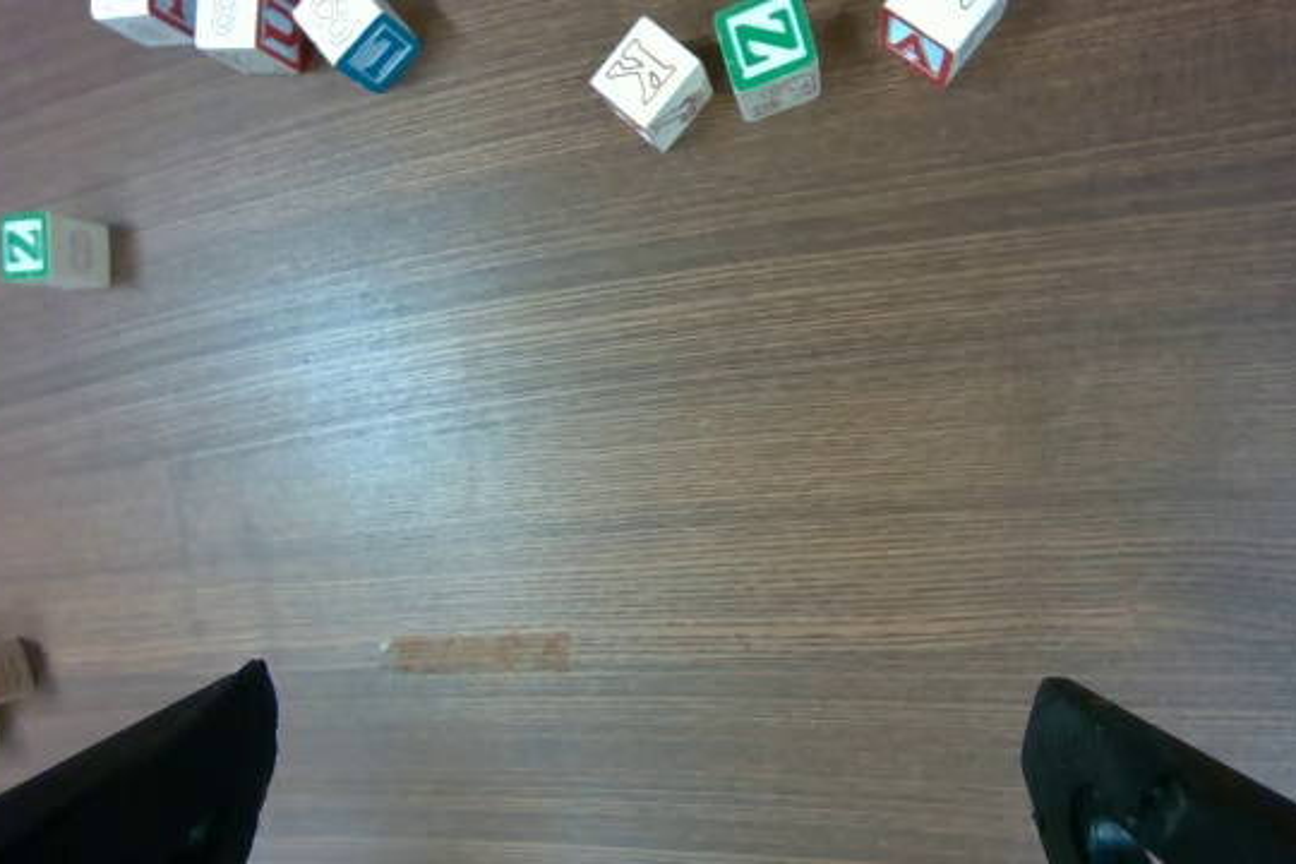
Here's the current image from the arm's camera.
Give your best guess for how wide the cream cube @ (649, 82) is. It's about 0.036 metres across.
